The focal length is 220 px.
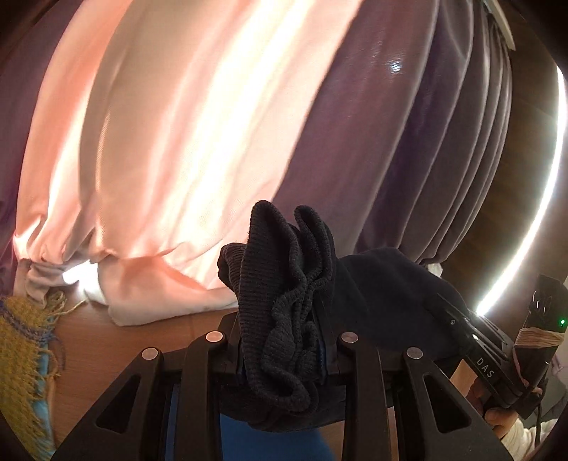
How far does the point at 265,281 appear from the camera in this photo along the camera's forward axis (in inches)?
3.73

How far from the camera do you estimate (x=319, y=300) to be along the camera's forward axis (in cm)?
10.4

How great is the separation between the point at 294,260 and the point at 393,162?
19.40 inches

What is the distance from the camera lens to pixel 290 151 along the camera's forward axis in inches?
10.58

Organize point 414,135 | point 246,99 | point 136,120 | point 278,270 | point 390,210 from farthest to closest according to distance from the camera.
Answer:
point 390,210, point 414,135, point 246,99, point 136,120, point 278,270

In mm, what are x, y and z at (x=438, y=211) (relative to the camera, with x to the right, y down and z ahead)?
(448, -80, 509)

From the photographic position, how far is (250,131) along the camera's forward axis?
0.812 feet

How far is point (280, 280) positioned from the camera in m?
0.098

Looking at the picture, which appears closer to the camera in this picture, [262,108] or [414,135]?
[262,108]

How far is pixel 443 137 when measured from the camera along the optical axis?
36.7 centimetres

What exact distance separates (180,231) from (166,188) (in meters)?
0.070

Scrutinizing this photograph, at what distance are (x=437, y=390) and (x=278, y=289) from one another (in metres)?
0.080

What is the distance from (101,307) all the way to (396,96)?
27.59 inches

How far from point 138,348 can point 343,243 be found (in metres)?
0.484

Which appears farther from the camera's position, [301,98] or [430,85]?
[430,85]

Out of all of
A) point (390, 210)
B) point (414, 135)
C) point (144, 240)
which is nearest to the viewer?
point (144, 240)

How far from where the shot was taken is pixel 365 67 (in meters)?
0.286

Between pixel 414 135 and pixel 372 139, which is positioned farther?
pixel 414 135

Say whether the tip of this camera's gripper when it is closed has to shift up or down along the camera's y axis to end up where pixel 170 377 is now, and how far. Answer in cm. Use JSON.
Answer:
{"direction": "down", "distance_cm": 1.8}

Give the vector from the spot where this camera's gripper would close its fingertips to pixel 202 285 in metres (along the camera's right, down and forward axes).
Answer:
(-0.168, 0.064, 0.303)

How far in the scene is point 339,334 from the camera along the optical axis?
0.269 feet

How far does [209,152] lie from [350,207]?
28.7 cm

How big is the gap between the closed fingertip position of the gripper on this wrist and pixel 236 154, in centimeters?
20.5

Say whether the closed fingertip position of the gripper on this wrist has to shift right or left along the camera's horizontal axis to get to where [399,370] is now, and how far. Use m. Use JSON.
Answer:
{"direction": "right", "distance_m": 0.044}

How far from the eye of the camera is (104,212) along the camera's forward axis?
185 mm

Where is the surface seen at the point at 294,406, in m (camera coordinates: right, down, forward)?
(0.005, 0.065, 0.066)

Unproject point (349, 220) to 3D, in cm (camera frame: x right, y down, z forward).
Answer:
(13.9, -3.9, 44.1)
